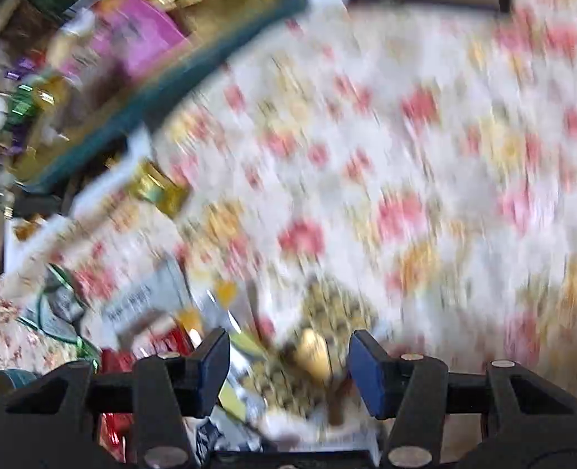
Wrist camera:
Depth to the speckled gold packet seen at (335, 312), please.
Options: 73 mm | 211 mm | 43 mm | 124 mm
211 mm
Range to point (431, 150)?
Options: 216 mm | 427 mm
216 mm
Is point (226, 139) or is point (348, 185) the farther one from the camera?
Options: point (348, 185) | point (226, 139)
point (226, 139)
Is point (200, 82) less than 700 mm away from where the picture was taken?
Options: Yes | No
Yes
Check whether the distance from the camera to point (243, 266) is below 500 mm.
Options: Yes | No
Yes
What distance is point (85, 346) from the camera at?
Options: 288 mm | 597 mm
288 mm
Distance of point (507, 138) from the lens?
Options: 414 mm | 197 mm | 94 mm
197 mm
Checking: how far is the speckled gold packet seen at (335, 312) from point (85, 346)?
Options: 203 mm | 442 mm
203 mm
